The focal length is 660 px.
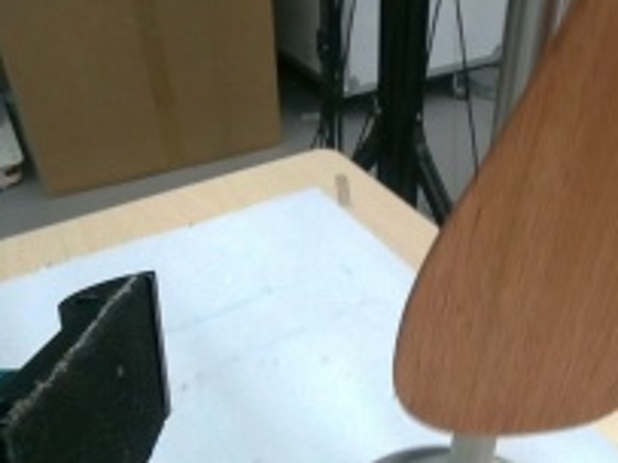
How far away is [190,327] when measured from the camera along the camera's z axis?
505 mm

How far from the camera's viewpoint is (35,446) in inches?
2.56

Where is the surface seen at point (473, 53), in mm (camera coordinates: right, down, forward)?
(585, -629, 2364)

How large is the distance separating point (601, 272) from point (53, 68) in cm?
189.2

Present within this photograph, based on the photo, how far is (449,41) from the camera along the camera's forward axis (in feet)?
7.649

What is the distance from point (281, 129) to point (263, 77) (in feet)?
0.858

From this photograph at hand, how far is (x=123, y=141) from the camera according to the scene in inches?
78.46

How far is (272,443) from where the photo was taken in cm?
40.8

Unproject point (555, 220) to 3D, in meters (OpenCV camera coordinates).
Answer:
(0.055, -0.002, 0.145)

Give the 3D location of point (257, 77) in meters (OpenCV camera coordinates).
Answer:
(-0.153, -0.462, 2.062)

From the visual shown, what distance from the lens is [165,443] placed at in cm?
41.3

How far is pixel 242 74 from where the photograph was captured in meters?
2.041

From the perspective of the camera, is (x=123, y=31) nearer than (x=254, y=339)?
No

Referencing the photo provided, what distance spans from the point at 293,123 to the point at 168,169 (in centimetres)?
48.8

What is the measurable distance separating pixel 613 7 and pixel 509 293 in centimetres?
6.5

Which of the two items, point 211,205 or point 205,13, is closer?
point 211,205

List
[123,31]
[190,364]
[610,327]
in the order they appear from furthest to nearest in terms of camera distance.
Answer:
1. [123,31]
2. [190,364]
3. [610,327]

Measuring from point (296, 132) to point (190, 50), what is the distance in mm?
488

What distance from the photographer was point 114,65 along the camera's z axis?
6.181ft

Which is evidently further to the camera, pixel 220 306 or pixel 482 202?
pixel 220 306

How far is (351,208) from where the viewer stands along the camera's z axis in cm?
65.3

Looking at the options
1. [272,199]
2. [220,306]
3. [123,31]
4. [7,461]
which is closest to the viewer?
[7,461]

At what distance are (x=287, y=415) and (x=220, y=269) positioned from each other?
0.175 meters
